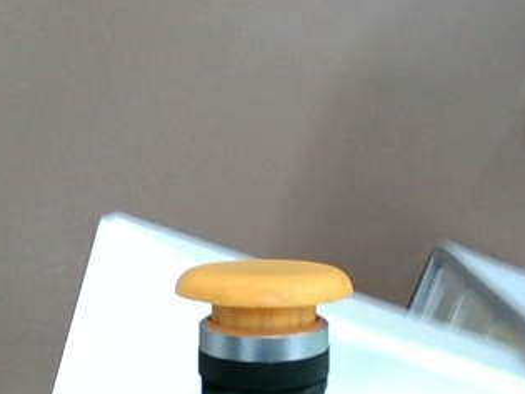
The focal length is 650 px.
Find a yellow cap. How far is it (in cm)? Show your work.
Position in the image: (259, 298)
Edges: (192, 300), (351, 293)
Span in pixels = √((351 − 192)² + (300 − 293)²) = 159 px
Actual span ≈ 3.6 cm
Depth = focal length × actual span ÷ span in pixels = 650 × 3.6 ÷ 159 = 14.7 cm
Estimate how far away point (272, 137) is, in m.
0.49
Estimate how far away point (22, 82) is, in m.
0.48
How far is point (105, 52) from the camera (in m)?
0.47
